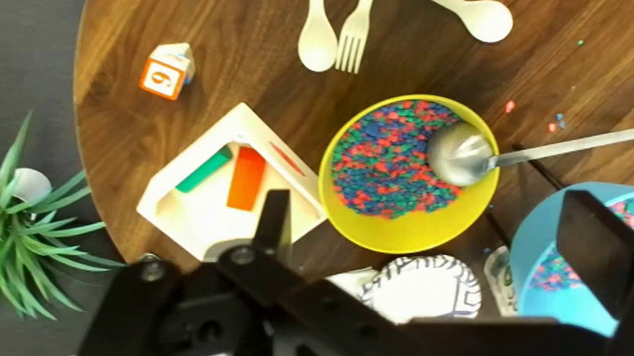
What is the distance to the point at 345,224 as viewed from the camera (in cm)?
50.8

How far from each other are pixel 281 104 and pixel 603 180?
0.386 m

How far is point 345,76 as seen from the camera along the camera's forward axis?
0.492m

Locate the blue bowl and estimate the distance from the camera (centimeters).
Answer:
[541, 231], 41.1 centimeters

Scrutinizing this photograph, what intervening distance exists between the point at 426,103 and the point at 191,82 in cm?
22.7

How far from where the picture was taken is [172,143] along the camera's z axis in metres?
0.514

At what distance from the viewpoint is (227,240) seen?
0.562 meters

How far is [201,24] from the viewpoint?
0.458m

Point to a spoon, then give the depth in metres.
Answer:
[484, 21], 0.466 metres

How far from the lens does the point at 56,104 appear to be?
1.111 metres

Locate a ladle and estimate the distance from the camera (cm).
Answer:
(584, 145), 50.4 cm

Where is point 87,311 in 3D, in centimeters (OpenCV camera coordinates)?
(-60.2, 35.0, 134.6)

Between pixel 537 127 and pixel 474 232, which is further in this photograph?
pixel 474 232

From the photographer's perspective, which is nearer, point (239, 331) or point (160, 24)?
point (239, 331)

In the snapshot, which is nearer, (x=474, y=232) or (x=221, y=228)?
(x=221, y=228)

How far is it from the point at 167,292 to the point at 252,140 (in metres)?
0.354

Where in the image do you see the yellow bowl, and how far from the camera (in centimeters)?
(398, 234), 53.6 centimeters

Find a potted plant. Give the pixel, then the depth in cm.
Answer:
[0, 217], 106.3 cm

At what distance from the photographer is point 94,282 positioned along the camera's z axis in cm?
129.8

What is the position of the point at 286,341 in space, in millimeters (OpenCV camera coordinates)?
(-6, 31, 96)

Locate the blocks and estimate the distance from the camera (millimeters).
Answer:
(162, 75), 420 millimeters

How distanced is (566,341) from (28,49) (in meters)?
1.195

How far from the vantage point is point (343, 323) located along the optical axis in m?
0.087
